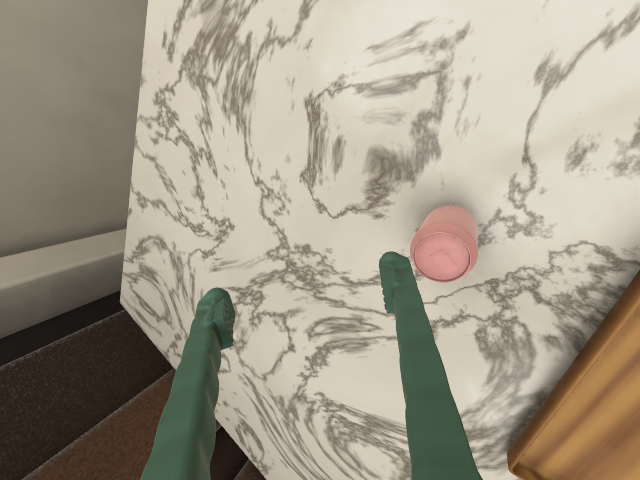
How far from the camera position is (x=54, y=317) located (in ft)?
4.37

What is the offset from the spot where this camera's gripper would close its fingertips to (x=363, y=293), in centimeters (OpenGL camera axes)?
(8.3, -6.1, -27.1)

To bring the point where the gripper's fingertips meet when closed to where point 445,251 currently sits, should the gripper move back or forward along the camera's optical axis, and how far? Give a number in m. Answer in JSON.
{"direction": "forward", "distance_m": 0.074}

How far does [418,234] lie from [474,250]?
51 mm

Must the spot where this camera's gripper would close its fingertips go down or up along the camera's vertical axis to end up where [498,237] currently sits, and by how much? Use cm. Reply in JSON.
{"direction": "up", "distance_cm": 3.4}

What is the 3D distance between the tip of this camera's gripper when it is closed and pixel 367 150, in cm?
26.4

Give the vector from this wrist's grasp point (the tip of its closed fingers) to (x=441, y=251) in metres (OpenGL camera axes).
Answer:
(0.124, 0.020, -0.074)

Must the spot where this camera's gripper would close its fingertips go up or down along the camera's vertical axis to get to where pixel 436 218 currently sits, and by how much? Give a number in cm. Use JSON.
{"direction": "up", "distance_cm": 5.3}

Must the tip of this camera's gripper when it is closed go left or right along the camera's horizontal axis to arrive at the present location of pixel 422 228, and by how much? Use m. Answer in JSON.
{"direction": "right", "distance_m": 0.113}

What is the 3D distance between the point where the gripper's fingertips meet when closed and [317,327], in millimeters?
378

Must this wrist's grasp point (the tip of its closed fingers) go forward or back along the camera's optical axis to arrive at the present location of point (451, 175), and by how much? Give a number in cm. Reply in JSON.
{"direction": "forward", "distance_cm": 15.5}

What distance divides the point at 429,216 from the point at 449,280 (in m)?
0.09

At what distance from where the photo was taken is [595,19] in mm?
234

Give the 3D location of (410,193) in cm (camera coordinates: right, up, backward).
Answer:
(12.5, 6.4, -35.6)

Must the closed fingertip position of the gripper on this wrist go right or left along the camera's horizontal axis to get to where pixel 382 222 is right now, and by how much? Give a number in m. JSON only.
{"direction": "right", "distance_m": 0.103}

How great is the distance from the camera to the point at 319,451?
2.106 ft

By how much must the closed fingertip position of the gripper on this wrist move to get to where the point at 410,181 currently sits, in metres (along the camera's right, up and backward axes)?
(0.132, 0.110, -0.181)

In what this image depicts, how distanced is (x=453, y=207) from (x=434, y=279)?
0.356 feet

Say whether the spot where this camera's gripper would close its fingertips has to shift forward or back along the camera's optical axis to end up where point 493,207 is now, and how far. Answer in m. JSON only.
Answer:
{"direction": "forward", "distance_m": 0.143}

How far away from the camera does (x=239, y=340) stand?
26.43 inches
